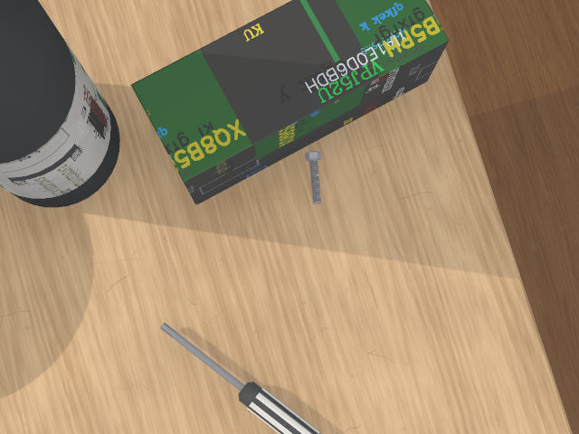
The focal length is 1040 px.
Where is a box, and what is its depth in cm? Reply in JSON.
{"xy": [286, 84], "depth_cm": 61.0}
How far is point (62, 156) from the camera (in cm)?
58.0
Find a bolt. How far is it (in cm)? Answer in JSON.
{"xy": [314, 174], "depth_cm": 69.1}
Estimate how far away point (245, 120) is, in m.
0.61
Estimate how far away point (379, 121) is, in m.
0.70
